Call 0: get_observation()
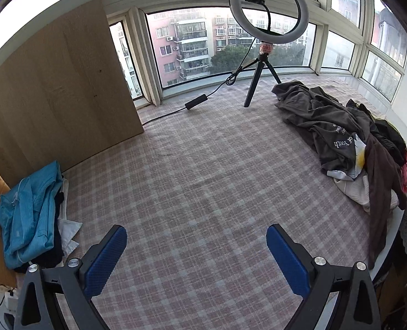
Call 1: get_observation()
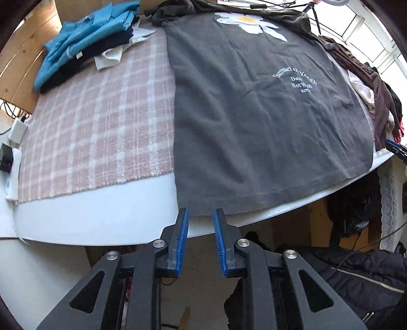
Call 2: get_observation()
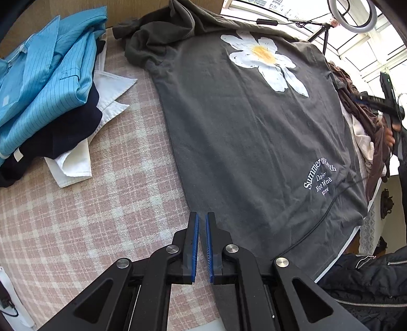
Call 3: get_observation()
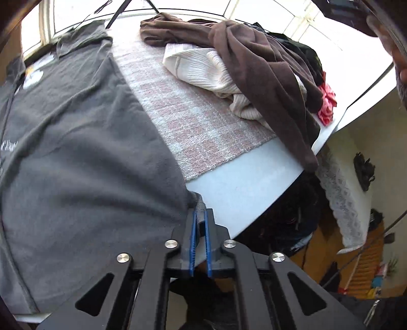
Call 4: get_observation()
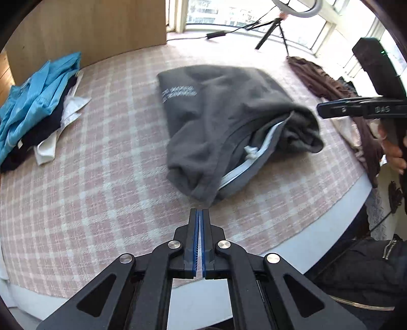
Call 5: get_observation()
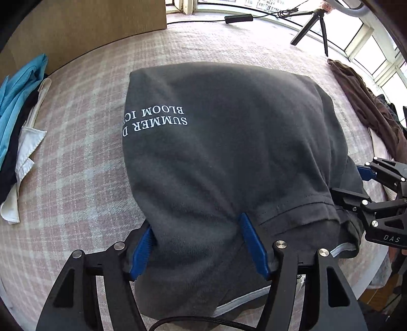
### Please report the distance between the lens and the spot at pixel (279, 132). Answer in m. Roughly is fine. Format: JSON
{"value_m": 0.12}

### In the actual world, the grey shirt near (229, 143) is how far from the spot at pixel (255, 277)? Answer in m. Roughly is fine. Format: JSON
{"value_m": 0.11}

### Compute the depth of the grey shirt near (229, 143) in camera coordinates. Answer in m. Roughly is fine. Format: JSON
{"value_m": 0.12}

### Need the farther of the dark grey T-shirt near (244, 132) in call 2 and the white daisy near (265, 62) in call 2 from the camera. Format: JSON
{"value": "white daisy"}

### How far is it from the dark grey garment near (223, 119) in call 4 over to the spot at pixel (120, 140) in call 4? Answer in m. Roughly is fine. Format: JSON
{"value_m": 0.15}

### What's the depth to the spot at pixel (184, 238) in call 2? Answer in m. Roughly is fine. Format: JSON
{"value_m": 0.09}

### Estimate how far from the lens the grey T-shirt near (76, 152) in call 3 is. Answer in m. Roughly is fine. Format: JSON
{"value_m": 0.13}

